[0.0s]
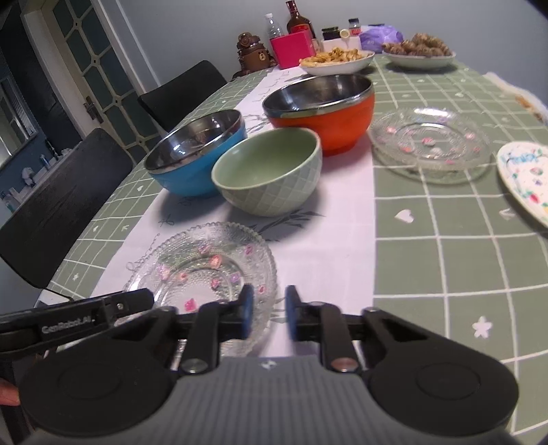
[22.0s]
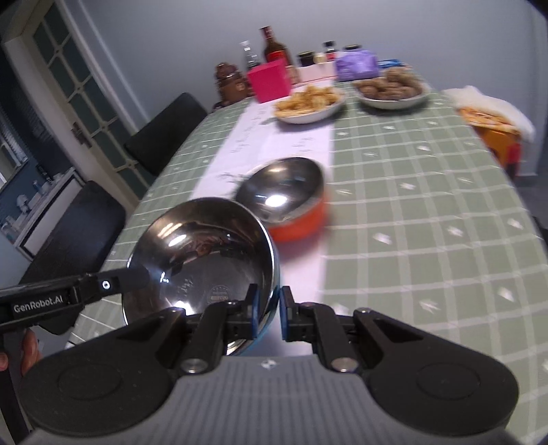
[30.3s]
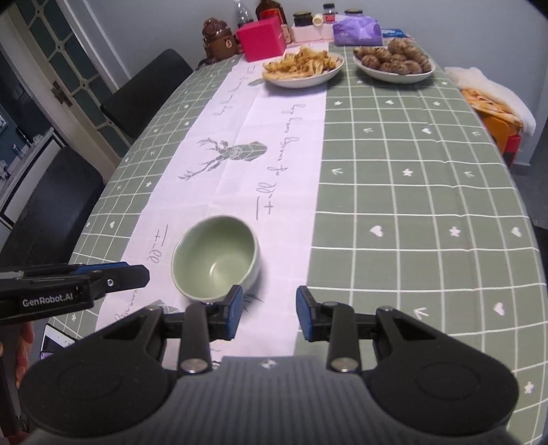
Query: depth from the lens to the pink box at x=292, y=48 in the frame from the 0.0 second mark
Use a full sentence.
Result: The pink box at x=292, y=48 in the frame from the 0.0 second mark sits 68.1 cm from the camera.
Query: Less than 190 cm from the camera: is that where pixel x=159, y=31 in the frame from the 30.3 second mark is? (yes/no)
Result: Yes.
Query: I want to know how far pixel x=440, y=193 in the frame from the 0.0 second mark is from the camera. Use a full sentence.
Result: Pixel x=440, y=193 in the frame from the 0.0 second mark sits 19.0 cm from the camera.
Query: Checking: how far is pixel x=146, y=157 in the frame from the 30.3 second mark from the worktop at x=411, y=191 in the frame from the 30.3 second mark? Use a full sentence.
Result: The 3D distance between pixel x=146, y=157 in the frame from the 30.3 second mark and the worktop at x=411, y=191 in the frame from the 30.3 second mark comes to 53.3 cm.
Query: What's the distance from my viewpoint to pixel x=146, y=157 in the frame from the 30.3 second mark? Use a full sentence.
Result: In camera coordinates, pixel x=146, y=157 in the frame from the 30.3 second mark has a depth of 52.6 cm.
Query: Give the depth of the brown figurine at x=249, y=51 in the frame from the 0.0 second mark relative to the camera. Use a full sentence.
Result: The depth of the brown figurine at x=249, y=51 in the frame from the 0.0 second mark is 81.7 cm.
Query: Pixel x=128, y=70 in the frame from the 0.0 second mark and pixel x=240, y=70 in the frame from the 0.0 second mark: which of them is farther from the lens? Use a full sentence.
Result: For pixel x=128, y=70 in the frame from the 0.0 second mark versus pixel x=240, y=70 in the frame from the 0.0 second mark, the deeper object is pixel x=128, y=70 in the frame from the 0.0 second mark.
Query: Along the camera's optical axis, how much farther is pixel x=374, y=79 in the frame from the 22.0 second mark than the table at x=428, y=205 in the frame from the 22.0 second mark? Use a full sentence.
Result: The difference in camera distance, pixel x=374, y=79 in the frame from the 22.0 second mark minus the table at x=428, y=205 in the frame from the 22.0 second mark, is 19.8 cm.
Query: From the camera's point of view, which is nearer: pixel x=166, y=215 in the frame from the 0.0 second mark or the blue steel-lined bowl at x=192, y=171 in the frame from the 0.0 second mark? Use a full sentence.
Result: Comparing how far pixel x=166, y=215 in the frame from the 0.0 second mark and the blue steel-lined bowl at x=192, y=171 in the frame from the 0.0 second mark are from the camera, the nearer is the blue steel-lined bowl at x=192, y=171 in the frame from the 0.0 second mark.
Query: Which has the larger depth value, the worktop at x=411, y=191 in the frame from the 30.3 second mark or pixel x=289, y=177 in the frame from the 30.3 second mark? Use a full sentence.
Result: Out of the worktop at x=411, y=191 in the frame from the 30.3 second mark and pixel x=289, y=177 in the frame from the 30.3 second mark, the one further from the camera is pixel x=289, y=177 in the frame from the 30.3 second mark.
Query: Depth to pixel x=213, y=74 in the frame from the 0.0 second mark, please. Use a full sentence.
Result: Pixel x=213, y=74 in the frame from the 0.0 second mark is at a depth of 87.0 cm.
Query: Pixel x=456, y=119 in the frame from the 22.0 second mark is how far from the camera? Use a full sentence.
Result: Relative to the camera, pixel x=456, y=119 in the frame from the 22.0 second mark sits at a depth of 40.1 cm.
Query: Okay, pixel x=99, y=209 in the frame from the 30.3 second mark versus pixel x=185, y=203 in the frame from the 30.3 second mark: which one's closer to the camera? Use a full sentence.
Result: Between pixel x=99, y=209 in the frame from the 30.3 second mark and pixel x=185, y=203 in the frame from the 30.3 second mark, the one closer to the camera is pixel x=185, y=203 in the frame from the 30.3 second mark.
